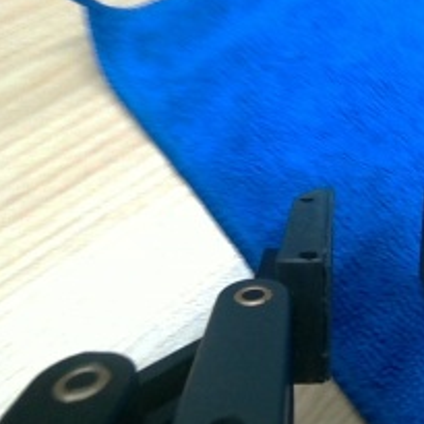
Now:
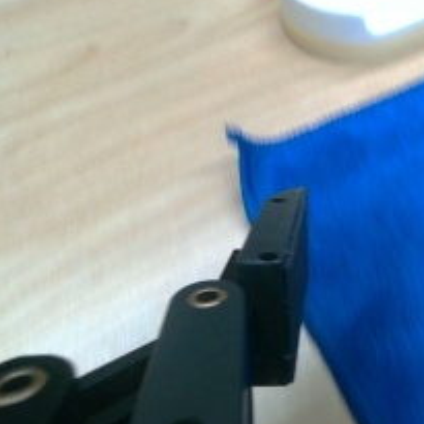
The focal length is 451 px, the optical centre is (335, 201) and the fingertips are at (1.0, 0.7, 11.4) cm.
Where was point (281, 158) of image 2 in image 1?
[139, 25]
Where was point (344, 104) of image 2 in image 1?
out of view
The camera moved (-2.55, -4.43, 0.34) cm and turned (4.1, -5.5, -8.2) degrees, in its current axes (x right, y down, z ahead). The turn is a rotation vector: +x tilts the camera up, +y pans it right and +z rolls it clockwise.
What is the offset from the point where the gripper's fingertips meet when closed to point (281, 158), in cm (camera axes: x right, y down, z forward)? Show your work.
In image 1: (139, 25)
Lens distortion: small
With the camera's turn undone = (139, 25) rotated by (-4.1, 5.5, 8.2) degrees = (216, 45)
Disparity in y = 45 - 158 = -113 px
Pixels from centre = 45 - 201 = -156 px
Depth = (focal length * move down - pixels from centre * move ahead) / disparity = (451 * (-4.43) - (-156) * 0.34) / (-113) = (-1997.93 - (-53.04)) / (-113) = -1944.89 / (-113) = 17.2 cm
Right of the camera = (x - centre x) * depth / focal length = (281 - 335) * 17.2 / 451 = -2.1 cm
Down from the camera = (y - centre y) * depth / focal length = (158 - 201) * 17.2 / 451 = -1.6 cm
From the fingertips = (right, down, depth) - fingertips = (-2.1, -1.6, 17.2) - (1.0, 0.7, 11.4) = (-3.1, -2.3, 5.8) cm
Between the fingers? no
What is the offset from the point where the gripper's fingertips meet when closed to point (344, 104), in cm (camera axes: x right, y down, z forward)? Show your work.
In image 1: out of view, so can't triangulate
Depth ~ 18.7 cm
Right of the camera = (x - centre x) * depth / focal length = (344 - 335) * 18.7 / 451 = 0.4 cm
Down from the camera = (y - centre y) * depth / focal length = (104 - 201) * 18.7 / 451 = -4.0 cm
From the fingertips = (right, down, depth) - fingertips = (0.4, -4.0, 18.7) - (1.0, 0.7, 11.4) = (-0.6, -4.7, 7.3) cm
Between the fingers? no
